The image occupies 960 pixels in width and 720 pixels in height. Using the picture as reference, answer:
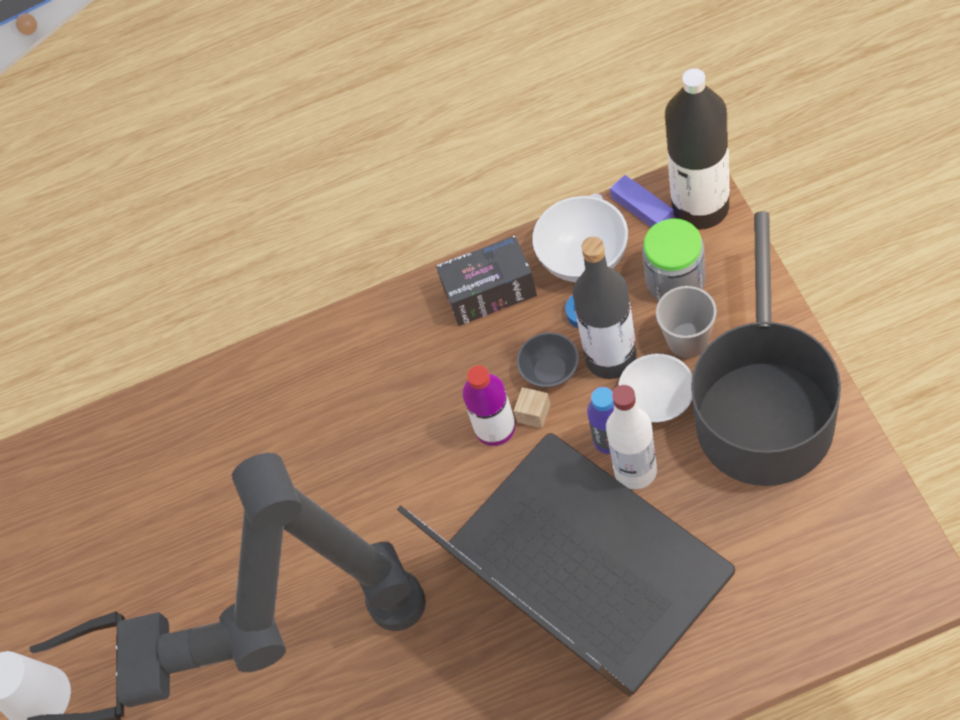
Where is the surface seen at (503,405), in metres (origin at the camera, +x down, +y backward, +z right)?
(0.064, -2.183, 0.033)

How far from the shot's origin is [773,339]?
219.4 cm

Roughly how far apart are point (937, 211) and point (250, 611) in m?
1.780

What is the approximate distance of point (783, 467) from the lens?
2.116 m

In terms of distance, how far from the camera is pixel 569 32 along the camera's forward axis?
3393mm

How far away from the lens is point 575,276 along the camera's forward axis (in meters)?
2.311

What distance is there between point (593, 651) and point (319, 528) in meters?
0.452

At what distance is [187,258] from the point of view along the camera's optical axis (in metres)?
3.258

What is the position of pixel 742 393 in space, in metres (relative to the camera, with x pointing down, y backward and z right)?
(0.048, -2.239, 0.376)

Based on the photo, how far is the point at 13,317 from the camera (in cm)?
325.4

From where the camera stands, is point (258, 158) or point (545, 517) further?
point (258, 158)

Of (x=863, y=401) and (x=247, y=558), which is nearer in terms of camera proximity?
(x=247, y=558)

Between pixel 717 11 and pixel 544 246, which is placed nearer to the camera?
pixel 544 246

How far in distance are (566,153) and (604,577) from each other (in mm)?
1326

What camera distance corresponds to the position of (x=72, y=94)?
3.527m

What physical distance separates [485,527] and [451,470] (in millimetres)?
110

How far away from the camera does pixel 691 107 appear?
2.162 meters

